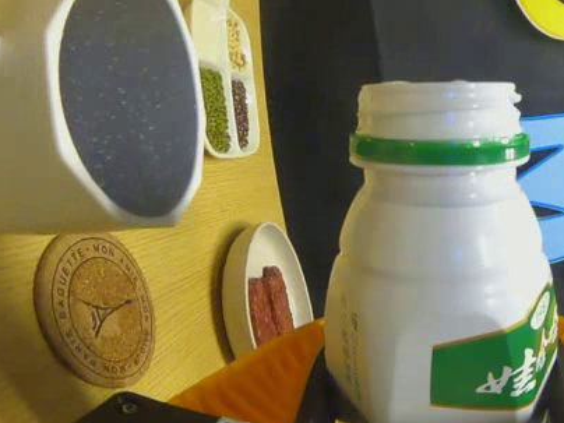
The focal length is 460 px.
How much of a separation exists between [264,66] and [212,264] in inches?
20.27

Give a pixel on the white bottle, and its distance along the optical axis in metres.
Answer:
[440,288], 0.085 metres

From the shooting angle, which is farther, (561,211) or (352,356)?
(561,211)

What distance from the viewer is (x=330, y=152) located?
750 mm

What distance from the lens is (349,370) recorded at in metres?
0.105

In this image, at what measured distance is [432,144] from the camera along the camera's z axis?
0.270ft

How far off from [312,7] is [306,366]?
0.748 m

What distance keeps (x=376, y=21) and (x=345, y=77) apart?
124 millimetres

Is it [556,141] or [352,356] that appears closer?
[352,356]

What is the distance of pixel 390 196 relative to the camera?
0.092 meters

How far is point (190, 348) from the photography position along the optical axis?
0.285 metres

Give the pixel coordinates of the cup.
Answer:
(34,101)

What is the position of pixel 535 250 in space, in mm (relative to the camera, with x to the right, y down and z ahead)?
(54, 11, 89)

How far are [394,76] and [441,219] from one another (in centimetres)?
69.2

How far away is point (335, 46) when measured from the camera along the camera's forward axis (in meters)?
0.722

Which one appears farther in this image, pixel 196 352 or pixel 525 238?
pixel 196 352

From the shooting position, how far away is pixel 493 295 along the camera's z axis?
83 mm

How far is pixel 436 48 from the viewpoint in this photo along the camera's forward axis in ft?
2.259

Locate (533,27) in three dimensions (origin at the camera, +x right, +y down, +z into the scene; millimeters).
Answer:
(424, -369, 647)
